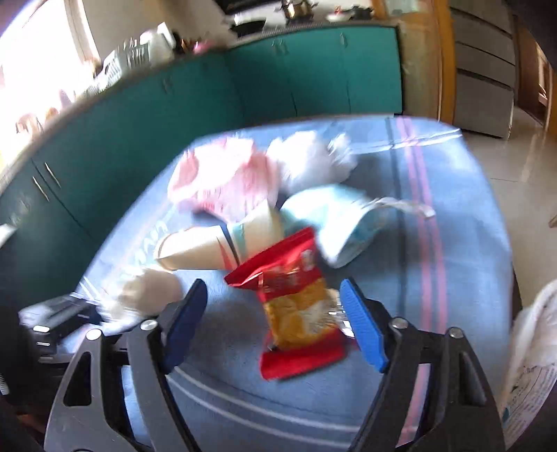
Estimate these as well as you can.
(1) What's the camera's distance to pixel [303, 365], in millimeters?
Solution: 111 millimetres
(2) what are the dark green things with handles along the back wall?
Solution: kitchen cabinets
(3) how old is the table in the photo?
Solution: can't tell from the photo
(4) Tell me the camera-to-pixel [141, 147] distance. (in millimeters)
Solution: 742 millimetres
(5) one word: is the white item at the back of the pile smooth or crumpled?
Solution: crumpled
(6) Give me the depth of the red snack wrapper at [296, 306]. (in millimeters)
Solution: 129 millimetres
